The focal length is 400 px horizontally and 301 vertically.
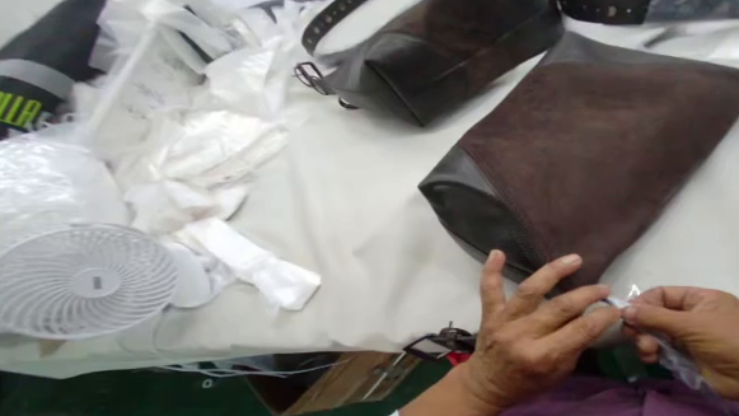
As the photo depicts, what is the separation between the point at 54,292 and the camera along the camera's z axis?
0.519m

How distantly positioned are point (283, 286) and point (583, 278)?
0.382 meters

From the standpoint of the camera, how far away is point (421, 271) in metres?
0.446

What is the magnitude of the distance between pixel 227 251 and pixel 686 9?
70.3 cm

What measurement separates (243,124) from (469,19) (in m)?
0.483

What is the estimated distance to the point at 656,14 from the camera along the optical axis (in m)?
0.418

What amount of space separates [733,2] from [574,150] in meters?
0.324

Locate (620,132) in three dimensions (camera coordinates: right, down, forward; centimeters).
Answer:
(20.5, -8.5, 29.8)

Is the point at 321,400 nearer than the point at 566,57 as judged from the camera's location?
No

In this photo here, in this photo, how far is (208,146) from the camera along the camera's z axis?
0.786 metres

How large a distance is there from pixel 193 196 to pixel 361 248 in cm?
33.9

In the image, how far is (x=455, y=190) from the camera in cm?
33.0

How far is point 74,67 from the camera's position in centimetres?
101.7

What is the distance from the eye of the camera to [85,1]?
106.6cm

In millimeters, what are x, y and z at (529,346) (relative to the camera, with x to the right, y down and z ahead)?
(100, 117, 226)

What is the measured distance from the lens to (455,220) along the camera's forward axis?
0.344 m

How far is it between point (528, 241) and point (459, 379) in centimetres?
15.0

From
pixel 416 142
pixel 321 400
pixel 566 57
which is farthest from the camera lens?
pixel 321 400

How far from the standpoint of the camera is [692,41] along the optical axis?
0.415 m

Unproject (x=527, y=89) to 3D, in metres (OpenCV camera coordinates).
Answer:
(0.146, -0.145, 0.361)

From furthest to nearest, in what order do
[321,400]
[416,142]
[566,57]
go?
[321,400]
[416,142]
[566,57]
